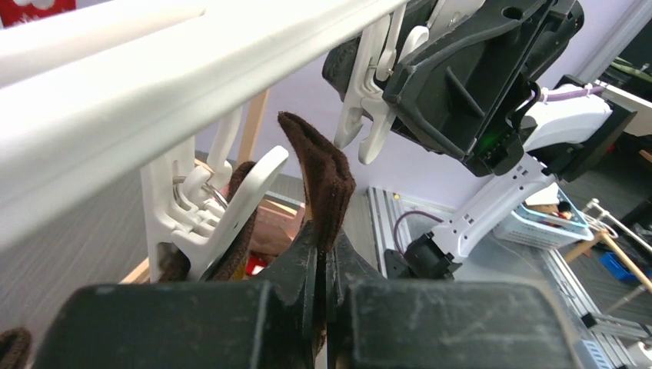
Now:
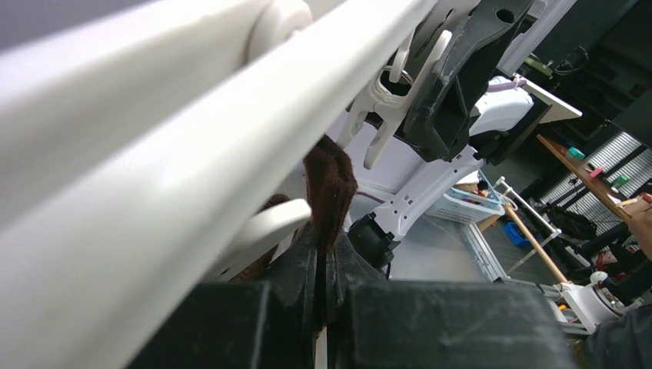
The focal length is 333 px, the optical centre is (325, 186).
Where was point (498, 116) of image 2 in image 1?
[565, 127]
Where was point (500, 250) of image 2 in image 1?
[597, 284]
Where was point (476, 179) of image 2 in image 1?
[555, 200]
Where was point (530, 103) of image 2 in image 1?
[608, 111]
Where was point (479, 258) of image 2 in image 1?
[562, 289]
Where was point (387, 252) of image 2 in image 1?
[447, 274]
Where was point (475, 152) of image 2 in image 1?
[544, 167]
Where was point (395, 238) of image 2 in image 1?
[455, 260]
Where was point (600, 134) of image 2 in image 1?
out of view
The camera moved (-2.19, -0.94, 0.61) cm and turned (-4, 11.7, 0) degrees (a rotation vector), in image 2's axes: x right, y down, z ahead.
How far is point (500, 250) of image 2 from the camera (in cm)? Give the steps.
Same point in image 1: (597, 284)
Lens distortion: small
Corrected for the turn = (597, 284) rotated by (4, -11.7, 0) degrees = (495, 249)
Disparity in x = 495 − 500 = -5 px, too small to triangulate
Depth ≈ 258.4 cm
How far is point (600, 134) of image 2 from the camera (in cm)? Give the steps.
Same point in image 1: out of view, so can't triangulate
Depth ≈ 331.9 cm
